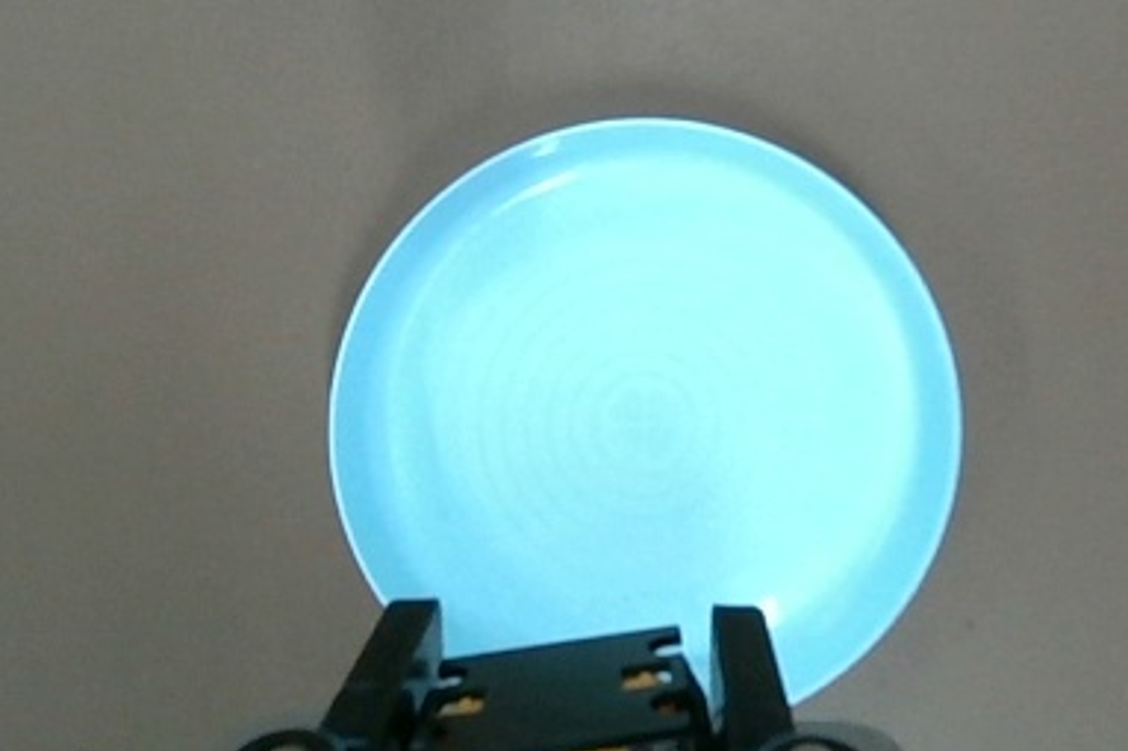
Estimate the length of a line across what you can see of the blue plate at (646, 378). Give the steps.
Real span ≈ 18.4 cm
Opposite edges: (340, 354), (959, 439)
Span in pixels = √((959 − 340)² + (439 − 354)²) = 625 px
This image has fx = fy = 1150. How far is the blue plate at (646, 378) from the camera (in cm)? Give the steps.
Depth = focal length × real span / span in pixels = 1150 × 18.4 / 625 = 33.9 cm
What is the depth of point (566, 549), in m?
0.35
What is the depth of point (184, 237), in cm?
34.6
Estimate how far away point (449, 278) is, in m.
0.34
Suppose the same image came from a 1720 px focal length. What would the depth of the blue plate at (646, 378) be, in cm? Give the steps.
Depth = focal length × real span / span in pixels = 1720 × 18.4 / 625 = 50.6 cm
